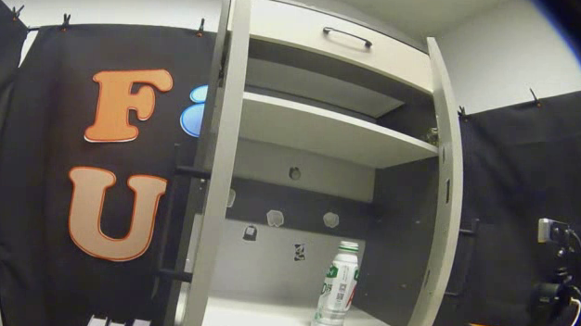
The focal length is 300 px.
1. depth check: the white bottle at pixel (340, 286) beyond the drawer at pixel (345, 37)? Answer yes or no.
no
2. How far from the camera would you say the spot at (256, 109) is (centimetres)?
57.2
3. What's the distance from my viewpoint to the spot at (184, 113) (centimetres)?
89.7
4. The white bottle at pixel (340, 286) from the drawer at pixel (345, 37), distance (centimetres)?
58.3
